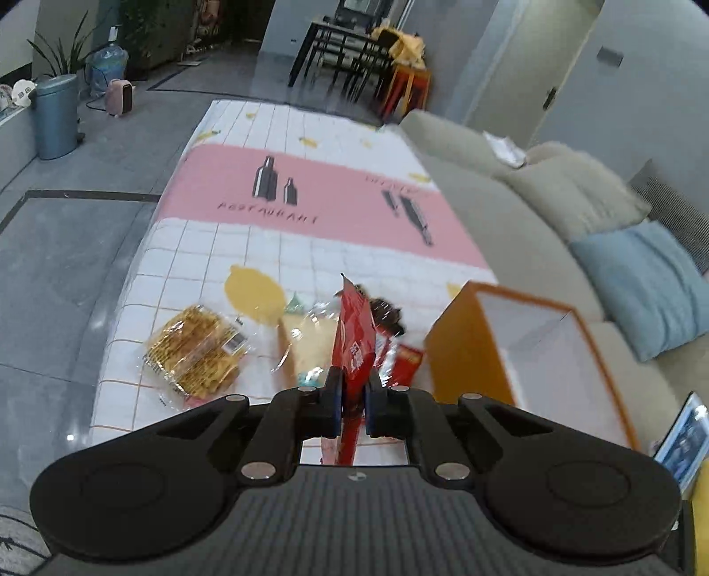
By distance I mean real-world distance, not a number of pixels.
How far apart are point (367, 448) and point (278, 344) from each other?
5.61 inches

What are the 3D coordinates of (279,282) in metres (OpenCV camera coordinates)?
(-0.099, -0.020, 0.412)

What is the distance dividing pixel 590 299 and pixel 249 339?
2.691 feet

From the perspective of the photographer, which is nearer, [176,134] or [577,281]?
[577,281]

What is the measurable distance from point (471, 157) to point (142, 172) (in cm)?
134.1

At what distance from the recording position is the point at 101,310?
0.683 metres

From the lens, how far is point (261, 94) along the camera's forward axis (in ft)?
7.496

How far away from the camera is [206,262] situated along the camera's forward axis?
391 millimetres

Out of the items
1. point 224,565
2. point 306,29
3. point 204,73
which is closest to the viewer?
point 224,565

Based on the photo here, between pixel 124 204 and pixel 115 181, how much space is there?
196mm

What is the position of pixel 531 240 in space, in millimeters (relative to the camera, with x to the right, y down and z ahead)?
(476, -155, 807)

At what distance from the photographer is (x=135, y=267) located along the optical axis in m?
0.358

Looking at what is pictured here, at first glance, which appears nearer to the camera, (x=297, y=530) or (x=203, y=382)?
(x=297, y=530)

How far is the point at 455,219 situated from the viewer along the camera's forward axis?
728 mm

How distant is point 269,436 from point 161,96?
2646 millimetres

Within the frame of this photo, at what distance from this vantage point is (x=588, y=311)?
67.4 cm

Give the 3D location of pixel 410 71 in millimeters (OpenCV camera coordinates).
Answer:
(451, -1930, 2318)

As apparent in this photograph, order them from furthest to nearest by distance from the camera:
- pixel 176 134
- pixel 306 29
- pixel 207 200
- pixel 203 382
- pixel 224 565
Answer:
pixel 306 29
pixel 176 134
pixel 207 200
pixel 203 382
pixel 224 565

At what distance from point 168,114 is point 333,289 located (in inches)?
75.97

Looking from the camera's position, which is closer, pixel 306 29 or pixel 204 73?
pixel 204 73

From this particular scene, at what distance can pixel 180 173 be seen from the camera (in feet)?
1.692

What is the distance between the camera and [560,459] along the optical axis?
0.056 m

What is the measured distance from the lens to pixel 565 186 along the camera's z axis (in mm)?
945
